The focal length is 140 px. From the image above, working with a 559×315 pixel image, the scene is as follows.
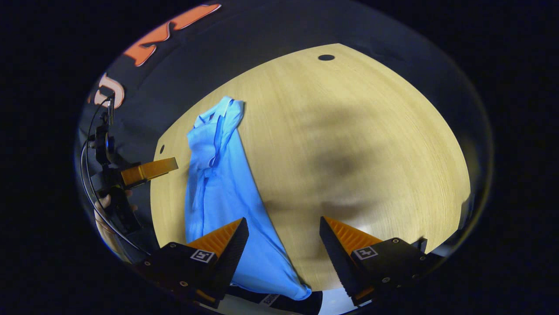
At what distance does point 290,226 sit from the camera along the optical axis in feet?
0.62

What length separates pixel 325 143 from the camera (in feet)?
0.72

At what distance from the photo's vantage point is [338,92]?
0.25 metres

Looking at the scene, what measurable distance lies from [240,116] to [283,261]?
355mm

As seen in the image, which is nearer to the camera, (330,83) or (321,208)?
(321,208)

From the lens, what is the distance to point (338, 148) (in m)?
0.20

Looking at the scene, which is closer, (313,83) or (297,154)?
(297,154)

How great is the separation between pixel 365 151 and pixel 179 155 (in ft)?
1.79

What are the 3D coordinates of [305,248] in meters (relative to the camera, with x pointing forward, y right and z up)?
(0.164, 0.039, -0.153)

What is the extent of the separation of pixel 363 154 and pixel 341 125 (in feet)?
0.23

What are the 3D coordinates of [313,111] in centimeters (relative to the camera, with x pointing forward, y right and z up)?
(25.3, 6.6, 10.1)

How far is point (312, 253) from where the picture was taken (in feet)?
0.52

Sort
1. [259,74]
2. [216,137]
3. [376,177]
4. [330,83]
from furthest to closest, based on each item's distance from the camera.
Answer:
1. [259,74]
2. [216,137]
3. [330,83]
4. [376,177]

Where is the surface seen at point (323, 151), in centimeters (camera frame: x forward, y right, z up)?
(21.5, 6.9, 1.2)

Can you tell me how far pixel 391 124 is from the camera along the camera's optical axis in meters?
0.18

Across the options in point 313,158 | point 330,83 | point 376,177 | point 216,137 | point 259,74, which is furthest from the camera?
point 259,74

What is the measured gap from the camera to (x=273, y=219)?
0.665 ft

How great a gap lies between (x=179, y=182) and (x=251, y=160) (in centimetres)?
28.8

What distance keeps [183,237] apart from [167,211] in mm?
150

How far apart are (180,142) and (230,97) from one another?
28.3cm

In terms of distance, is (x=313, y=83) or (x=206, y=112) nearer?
(x=313, y=83)

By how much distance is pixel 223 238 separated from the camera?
94mm

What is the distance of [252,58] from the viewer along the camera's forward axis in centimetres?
40.0
